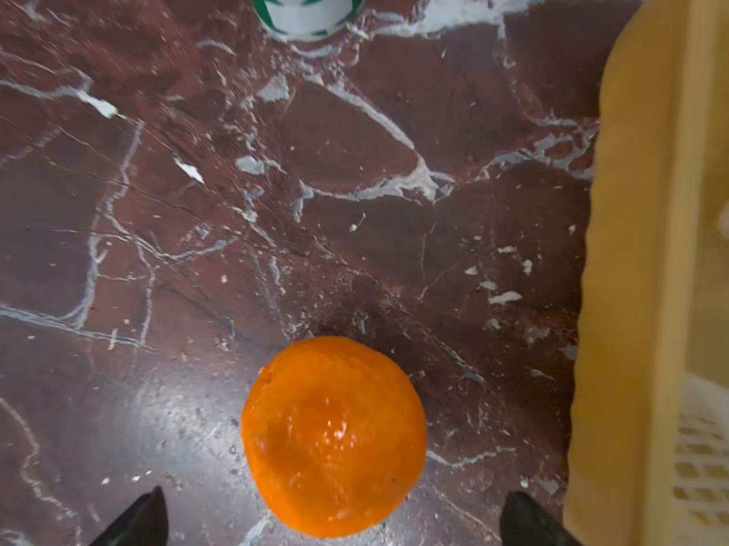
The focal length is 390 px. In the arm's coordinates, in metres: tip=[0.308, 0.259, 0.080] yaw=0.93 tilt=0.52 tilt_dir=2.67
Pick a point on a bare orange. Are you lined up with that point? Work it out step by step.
Bare orange: pixel (333, 436)
Going straight down, the gripper lands at: (340, 471)
Gap right in the picture ≈ -0.003 m
Gap up in the picture ≈ 0.010 m
Picture right, in the arm's axes = (cos(yaw), sin(yaw)) = (cos(0.93), sin(0.93)) = (0.598, 0.802)
Picture up, in the arm's axes = (-sin(yaw), cos(yaw)) = (-0.802, 0.598)
Move = gap right × picture right + gap up × picture up = -0.003 × (0.598, 0.802) + 0.010 × (-0.802, 0.598) = (-0.010, 0.004) m
Target = tip + move = (0.308, 0.259) + (-0.010, 0.004) = (0.298, 0.263) m
Distance to move = √((-0.010)² + 0.004²) = 0.011 m
Lined up (within 0.02 m)? 0.011 < 0.02, so yes
